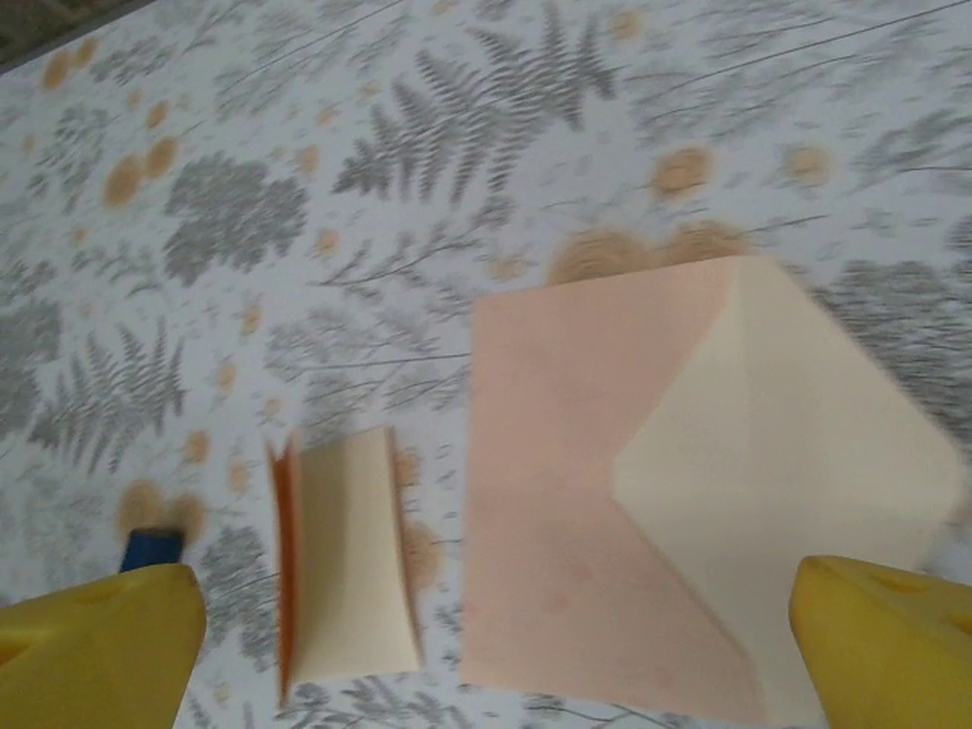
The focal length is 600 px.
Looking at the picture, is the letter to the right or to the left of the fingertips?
left
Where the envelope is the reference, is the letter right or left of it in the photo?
left
